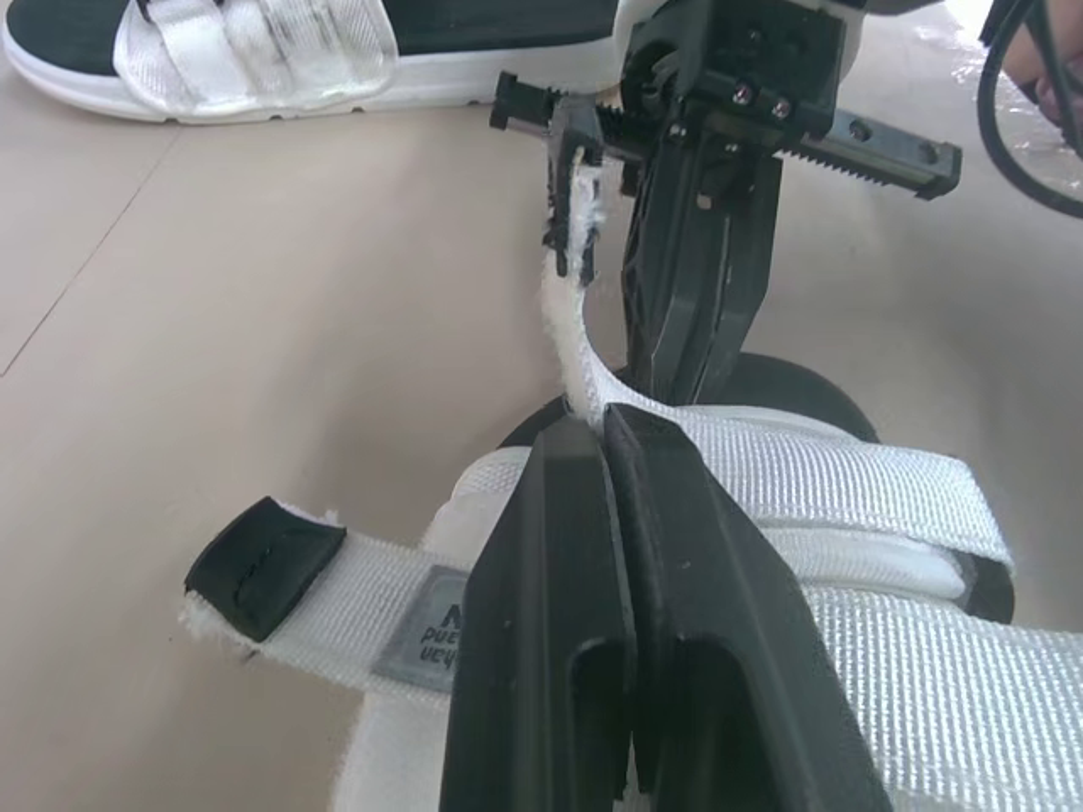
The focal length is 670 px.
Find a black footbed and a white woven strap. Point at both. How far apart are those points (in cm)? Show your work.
Black footbed: pixel (70, 34), depth ≈ 24.6 cm
White woven strap: pixel (193, 58), depth ≈ 24.1 cm
Offset in the image plane ≈ 5.0 cm
Depth offset = 24.6 − 24.1 = 0.5 cm
Distance = √(offset in the image plane² + depth offset²) = √(5.0² + 0.5²) = 5.0 cm
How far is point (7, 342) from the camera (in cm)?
18.6
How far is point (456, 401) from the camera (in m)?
0.180
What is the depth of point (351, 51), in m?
0.253
